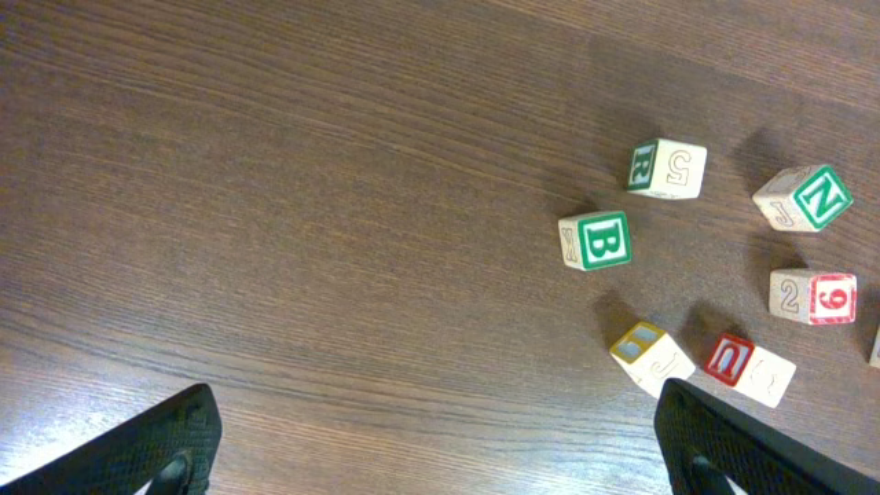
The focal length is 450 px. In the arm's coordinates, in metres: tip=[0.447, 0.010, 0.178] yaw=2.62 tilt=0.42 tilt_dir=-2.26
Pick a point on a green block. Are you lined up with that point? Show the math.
Green block: pixel (822, 198)
Spot straight below the gripper: (417, 291)
Error right in the image ≈ 0.241 m
Error up in the image ≈ 0.060 m
Image right, in the arm's axes = (cos(yaw), sin(yaw)) = (cos(2.62), sin(2.62)) = (-0.867, 0.498)
Image up, in the arm's axes = (-sin(yaw), cos(yaw)) = (-0.498, -0.867)
Move = error right · image right + error up · image up = 0.241 · (-0.867, 0.498) + 0.060 · (-0.498, -0.867) = (-0.239, 0.068) m
New position = tip + move = (0.447, 0.010) + (-0.239, 0.068) = (0.208, 0.078) m
Distance to move = √((-0.239)² + 0.068²) = 0.248 m
Lined up (within 0.02 m)? 0.248 ≥ 0.02, so no
